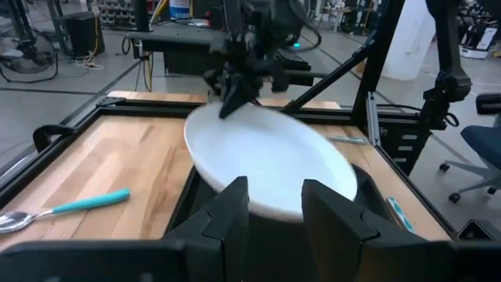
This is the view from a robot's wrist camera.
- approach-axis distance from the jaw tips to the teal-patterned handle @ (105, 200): 27.7 centimetres
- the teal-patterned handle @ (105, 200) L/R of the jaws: left
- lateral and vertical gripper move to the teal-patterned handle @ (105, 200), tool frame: left: 26.5 centimetres; down: 18.4 centimetres
